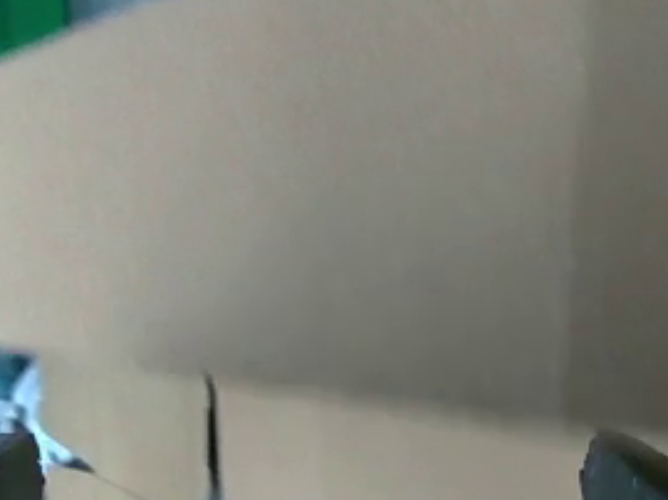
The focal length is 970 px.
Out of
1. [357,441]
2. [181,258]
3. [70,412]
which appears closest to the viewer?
[181,258]

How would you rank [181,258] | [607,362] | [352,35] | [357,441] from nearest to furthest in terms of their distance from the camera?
1. [607,362]
2. [352,35]
3. [181,258]
4. [357,441]

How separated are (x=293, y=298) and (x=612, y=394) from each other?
0.158ft

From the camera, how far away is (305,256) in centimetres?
12.3

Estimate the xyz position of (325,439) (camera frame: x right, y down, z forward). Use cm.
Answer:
(-0.4, 8.0, 40.1)

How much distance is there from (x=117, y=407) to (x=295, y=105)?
43.6 cm

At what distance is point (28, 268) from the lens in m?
0.187

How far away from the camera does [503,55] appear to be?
101mm

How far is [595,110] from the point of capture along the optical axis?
93mm

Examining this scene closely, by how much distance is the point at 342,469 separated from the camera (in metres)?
0.393

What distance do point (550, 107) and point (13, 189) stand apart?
13.1 cm

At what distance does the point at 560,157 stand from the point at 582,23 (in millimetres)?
13

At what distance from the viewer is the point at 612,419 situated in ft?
0.291

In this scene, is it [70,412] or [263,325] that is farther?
[70,412]

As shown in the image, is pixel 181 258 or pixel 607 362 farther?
pixel 181 258

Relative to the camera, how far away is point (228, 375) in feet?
0.441

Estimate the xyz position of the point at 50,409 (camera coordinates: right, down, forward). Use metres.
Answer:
(-0.174, 0.098, 0.585)

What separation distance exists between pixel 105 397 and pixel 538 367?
47.8cm

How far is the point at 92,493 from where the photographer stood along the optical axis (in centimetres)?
55.8

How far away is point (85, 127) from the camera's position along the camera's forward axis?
17.3cm

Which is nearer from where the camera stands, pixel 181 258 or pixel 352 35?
pixel 352 35

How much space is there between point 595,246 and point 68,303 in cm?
11.0

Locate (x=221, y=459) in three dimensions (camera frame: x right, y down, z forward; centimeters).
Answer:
(-5.4, 10.1, 46.1)
